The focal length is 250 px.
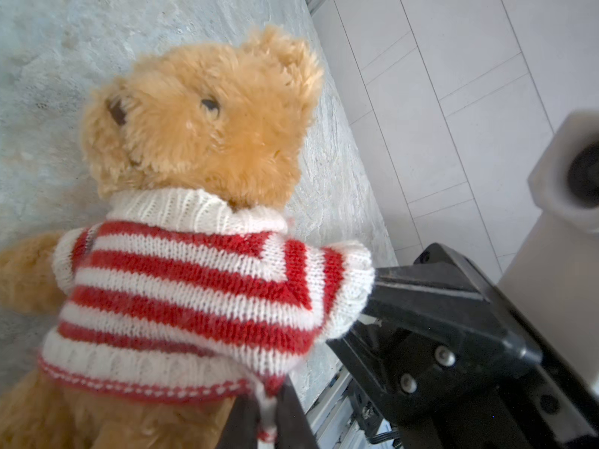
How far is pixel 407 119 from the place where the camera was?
2.114 ft

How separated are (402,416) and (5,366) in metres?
0.211

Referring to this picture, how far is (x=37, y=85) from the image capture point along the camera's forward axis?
0.165m

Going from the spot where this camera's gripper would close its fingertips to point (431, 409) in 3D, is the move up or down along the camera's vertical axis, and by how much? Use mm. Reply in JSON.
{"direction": "down", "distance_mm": 22}

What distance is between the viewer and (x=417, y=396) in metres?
0.116

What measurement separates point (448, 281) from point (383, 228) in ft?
1.706

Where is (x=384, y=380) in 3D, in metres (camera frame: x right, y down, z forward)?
(0.040, 0.071, 0.124)

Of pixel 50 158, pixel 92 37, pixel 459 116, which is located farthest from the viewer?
pixel 459 116

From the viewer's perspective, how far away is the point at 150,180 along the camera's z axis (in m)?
0.098

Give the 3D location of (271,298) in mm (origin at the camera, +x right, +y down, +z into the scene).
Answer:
(-10, 23, 82)

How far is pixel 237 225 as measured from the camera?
0.298 feet

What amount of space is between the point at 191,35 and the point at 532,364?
1.320 feet

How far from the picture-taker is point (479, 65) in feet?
1.871

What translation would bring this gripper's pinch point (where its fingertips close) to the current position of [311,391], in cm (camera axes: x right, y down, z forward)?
(2.7, 12.9, 20.0)

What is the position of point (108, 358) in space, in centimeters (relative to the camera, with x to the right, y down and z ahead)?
(-6.7, 4.4, 7.7)

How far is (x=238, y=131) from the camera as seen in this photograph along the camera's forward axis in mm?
114

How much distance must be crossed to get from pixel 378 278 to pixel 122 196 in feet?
0.378

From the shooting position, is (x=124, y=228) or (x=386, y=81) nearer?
(x=124, y=228)

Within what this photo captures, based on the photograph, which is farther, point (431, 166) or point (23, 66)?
point (431, 166)

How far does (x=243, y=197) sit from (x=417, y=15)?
0.702 meters

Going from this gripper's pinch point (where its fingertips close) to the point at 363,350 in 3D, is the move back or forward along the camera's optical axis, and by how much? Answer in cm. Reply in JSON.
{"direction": "forward", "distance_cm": 3.6}

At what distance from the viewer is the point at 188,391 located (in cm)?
7.6

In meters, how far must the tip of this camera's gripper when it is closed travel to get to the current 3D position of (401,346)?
0.072

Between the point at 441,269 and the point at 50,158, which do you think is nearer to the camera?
the point at 441,269

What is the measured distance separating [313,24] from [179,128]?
0.711 m

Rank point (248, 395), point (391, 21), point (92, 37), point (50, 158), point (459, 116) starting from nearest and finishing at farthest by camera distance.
1. point (248, 395)
2. point (50, 158)
3. point (92, 37)
4. point (459, 116)
5. point (391, 21)

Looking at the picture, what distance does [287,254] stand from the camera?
9.3 cm
